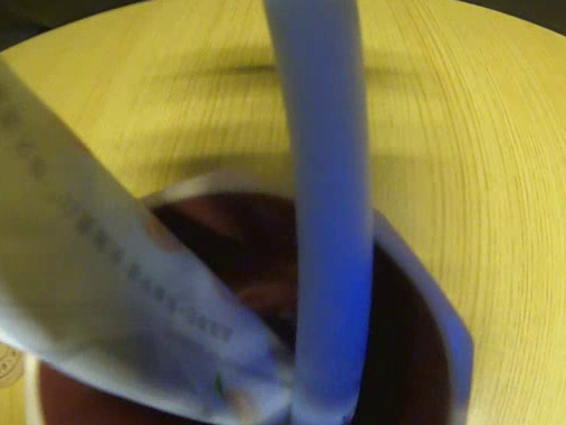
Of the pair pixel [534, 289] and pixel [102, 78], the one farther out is pixel [102, 78].
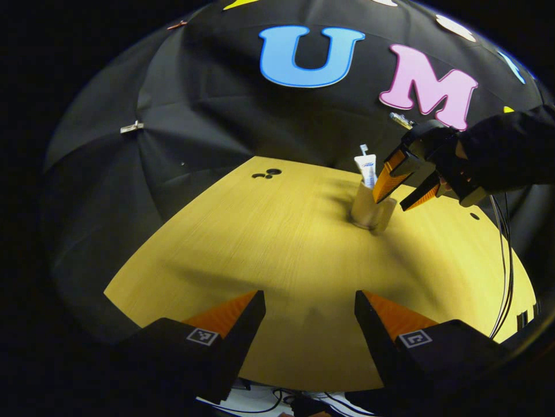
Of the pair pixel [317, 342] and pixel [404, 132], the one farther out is pixel [404, 132].
